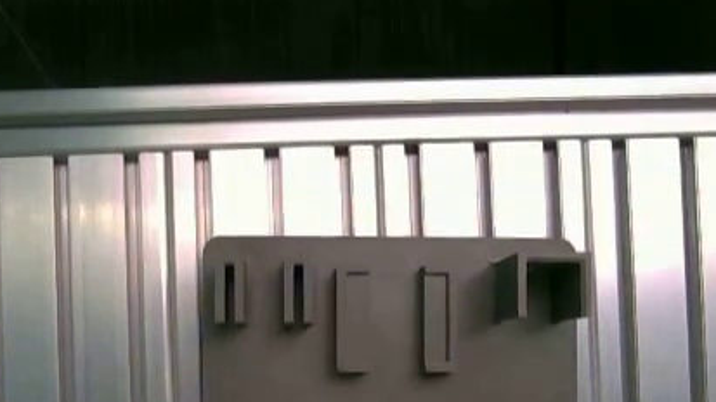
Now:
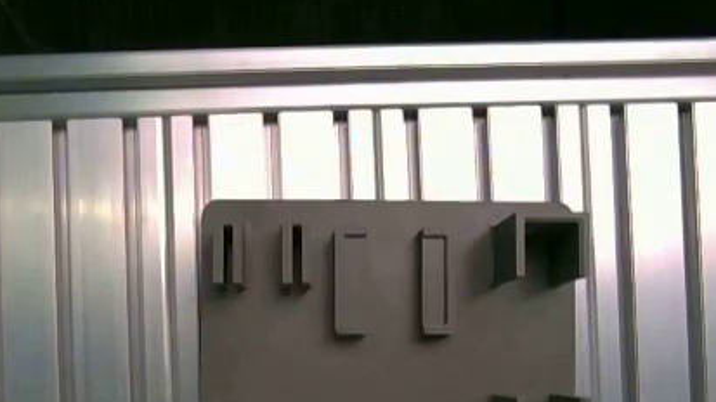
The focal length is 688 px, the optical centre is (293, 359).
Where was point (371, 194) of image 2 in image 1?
[373, 230]
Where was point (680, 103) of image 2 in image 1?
[682, 137]
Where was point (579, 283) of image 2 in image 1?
[581, 322]
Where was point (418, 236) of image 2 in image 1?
[420, 273]
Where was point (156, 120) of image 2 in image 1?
[158, 155]
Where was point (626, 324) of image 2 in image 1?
[628, 360]
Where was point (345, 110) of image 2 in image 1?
[347, 145]
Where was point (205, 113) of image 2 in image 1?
[206, 148]
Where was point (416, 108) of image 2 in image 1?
[418, 143]
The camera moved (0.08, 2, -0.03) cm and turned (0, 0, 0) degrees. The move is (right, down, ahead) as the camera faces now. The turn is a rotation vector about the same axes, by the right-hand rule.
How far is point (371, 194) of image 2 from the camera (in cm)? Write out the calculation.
Match in image 1: (373, 230)
Lens distortion: small
Corrected for the turn = (373, 230) rotated by (0, 0, 0) degrees = (373, 230)
Parallax in y = 230 - 194 = 36 px
Pixels from centre = 230 - 359 = -129 px
Depth = (focal length * move down - pixels from centre * move ahead) / parallax = (688 * 2 - (-129) * (-0.03)) / 36 = (1376 - 3.87) / 36 = 1372.13 / 36 = 38.1 cm
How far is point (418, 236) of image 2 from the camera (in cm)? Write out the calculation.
Match in image 1: (420, 273)
Lens distortion: small
Corrected for the turn = (420, 273) rotated by (0, 0, 0) degrees = (420, 273)
Parallax in y = 273 - 236 = 37 px
Pixels from centre = 273 - 359 = -86 px
Depth = (focal length * move down - pixels from centre * move ahead) / parallax = (688 * 2 - (-86) * (-0.03)) / 37 = (1376 - 2.58) / 37 = 1373.42 / 37 = 37.1 cm
